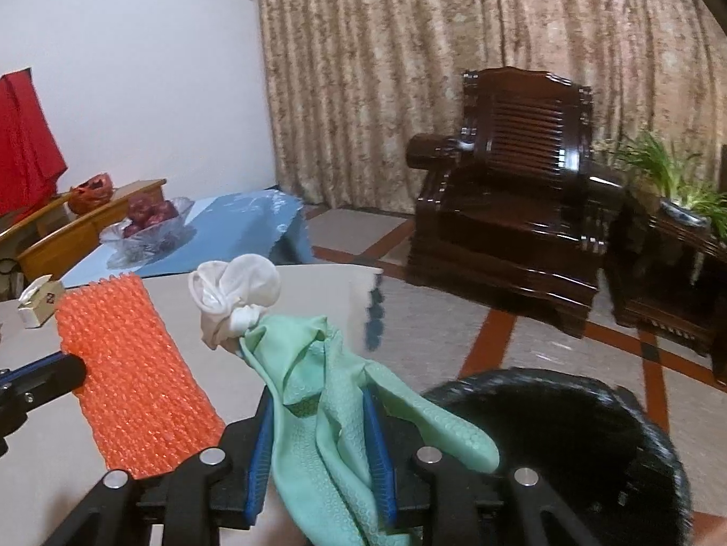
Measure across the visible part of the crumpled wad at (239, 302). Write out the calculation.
Physical size ~ 3.5 cm
Endpoints: (201, 313), (280, 292)
Apparent size = sqrt((280 - 201)**2 + (313 - 292)**2) = 82 px
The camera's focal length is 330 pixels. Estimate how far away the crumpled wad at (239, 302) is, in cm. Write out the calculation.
Depth = focal length * physical size / apparent size = 330 * 3.5 / 82 = 14.1 cm
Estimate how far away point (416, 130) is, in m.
1.764
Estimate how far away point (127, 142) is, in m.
1.489
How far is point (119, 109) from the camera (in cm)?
136.1
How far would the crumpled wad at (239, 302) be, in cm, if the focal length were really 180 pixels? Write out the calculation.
Depth = focal length * physical size / apparent size = 180 * 3.5 / 82 = 7.7 cm
